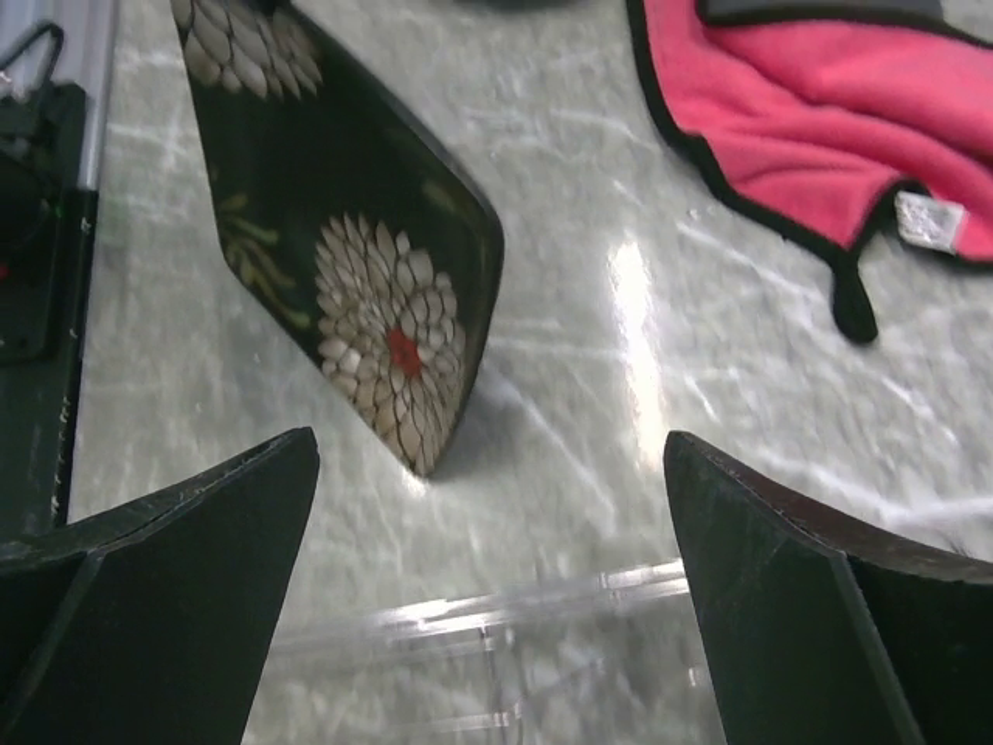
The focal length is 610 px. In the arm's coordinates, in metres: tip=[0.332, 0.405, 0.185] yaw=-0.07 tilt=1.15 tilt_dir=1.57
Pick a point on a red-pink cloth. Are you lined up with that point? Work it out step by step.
Red-pink cloth: at (815, 115)
Where the gripper would land if lowered vertically: (550, 493)
Offset right in the picture ≈ 0.145 m
Offset up in the picture ≈ 0.195 m
Picture right, in the arm's axes = (cos(yaw), sin(yaw)) = (cos(-0.07), sin(-0.07)) = (0.998, -0.070)
Picture up, in the arm's axes = (-sin(yaw), cos(yaw)) = (0.070, 0.998)
Move = offset right * picture right + offset up * picture up = 0.145 * (0.998, -0.070) + 0.195 * (0.070, 0.998) = (0.158, 0.184) m
Target = tip + move = (0.332, 0.405) + (0.158, 0.184) = (0.490, 0.589) m
Distance to move = sqrt(0.158^2 + 0.184^2) = 0.243 m
Lined up (within 0.02 m)? 0.243 >= 0.02, so no
